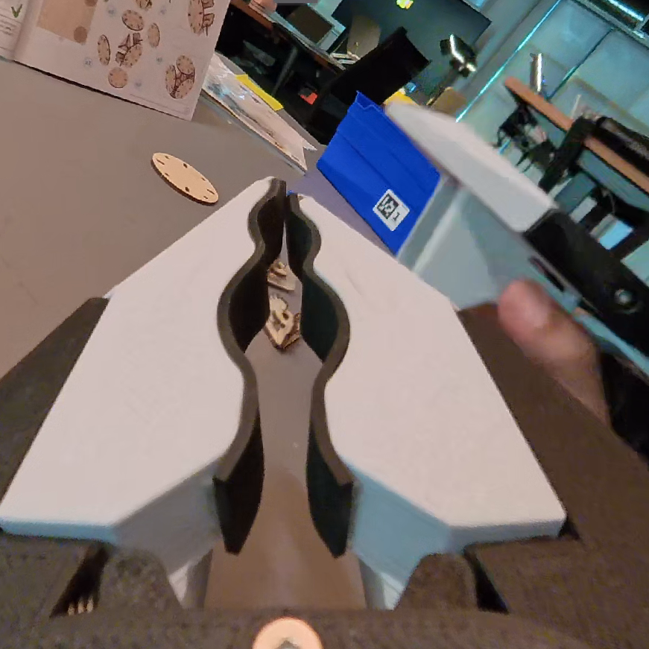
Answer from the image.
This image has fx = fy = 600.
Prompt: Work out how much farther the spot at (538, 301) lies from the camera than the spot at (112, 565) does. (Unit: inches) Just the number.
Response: 6.2

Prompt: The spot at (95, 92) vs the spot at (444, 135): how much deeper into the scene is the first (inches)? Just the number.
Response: 8.3

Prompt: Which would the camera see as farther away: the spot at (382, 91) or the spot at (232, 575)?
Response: spot at (382, 91)

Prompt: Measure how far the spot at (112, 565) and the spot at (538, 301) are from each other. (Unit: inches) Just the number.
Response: 7.5

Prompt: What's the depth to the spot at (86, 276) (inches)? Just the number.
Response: 9.9

